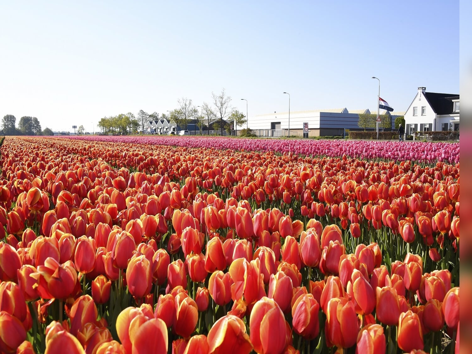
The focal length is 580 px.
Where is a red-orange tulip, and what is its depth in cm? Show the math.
Location: (341, 323)
Endpoints: (340, 298), (342, 347)
Apparent size = √((342 − 340)² + (347 − 298)²) = 49 px
Actual size ≈ 6.5 cm
Distance = focal length × actual size / apparent size = 580 × 6.5 / 49 = 76.9 cm
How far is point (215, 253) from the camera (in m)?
0.79
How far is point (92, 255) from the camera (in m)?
0.79
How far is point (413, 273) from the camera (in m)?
0.78
